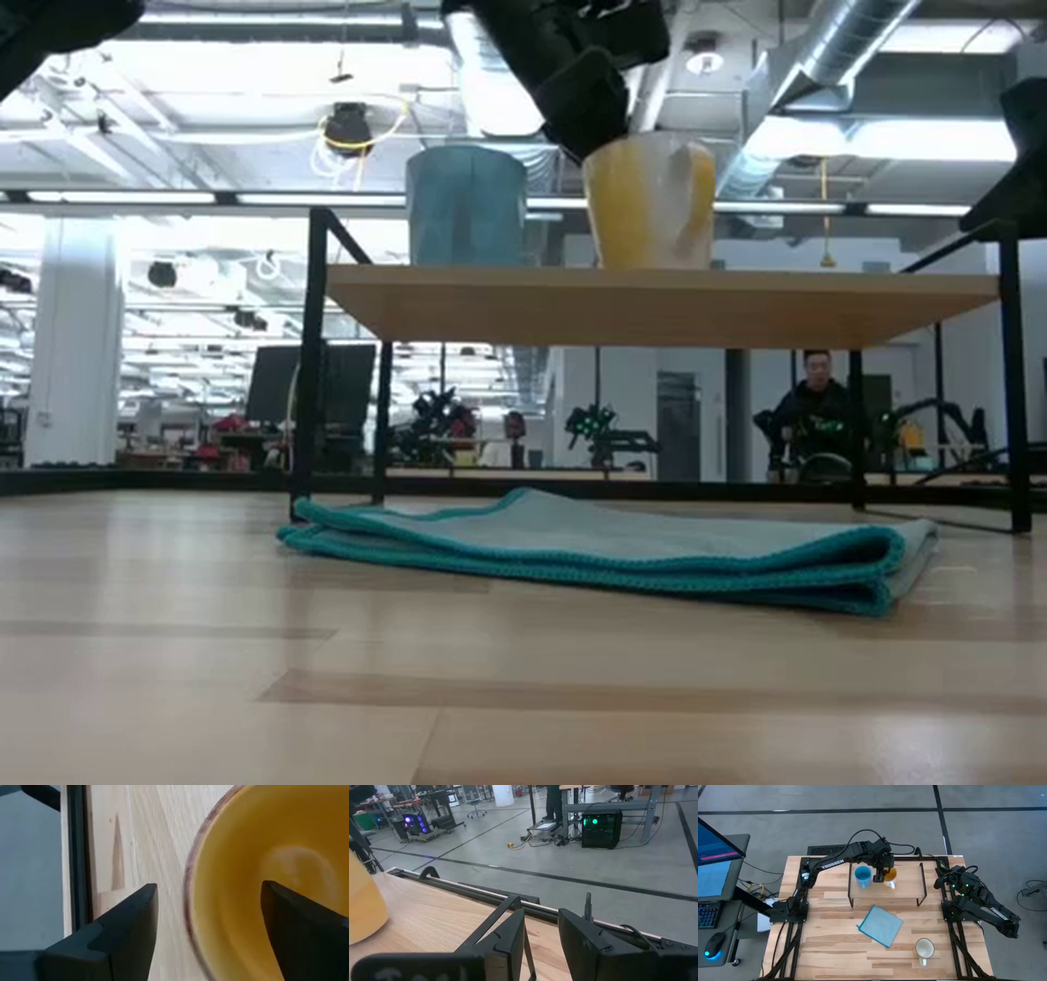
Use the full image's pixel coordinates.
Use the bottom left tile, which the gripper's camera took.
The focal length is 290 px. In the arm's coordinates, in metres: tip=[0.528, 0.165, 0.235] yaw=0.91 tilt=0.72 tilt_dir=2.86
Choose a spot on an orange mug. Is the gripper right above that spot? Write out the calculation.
Orange mug: pixel (312, 859)
Going straight down, the gripper lands at: (238, 912)
Error right in the image ≈ 0.041 m
Error up in the image ≈ 0.017 m
Image right, in the arm's axes = (cos(yaw), sin(yaw)) = (cos(0.91), sin(0.91)) = (0.614, 0.790)
Image up, in the arm's axes = (-sin(yaw), cos(yaw)) = (-0.790, 0.614)
Move = error right × image right + error up × image up = 0.041 × (0.614, 0.790) + 0.017 × (-0.790, 0.614) = (0.012, 0.043) m
Goal = tip + move = (0.528, 0.165) + (0.012, 0.043) = (0.540, 0.208) m
Length of the move = √(0.012² + 0.043²) = 0.045 m
Lined up (within 0.02 m)? 0.045 ≥ 0.02, so no
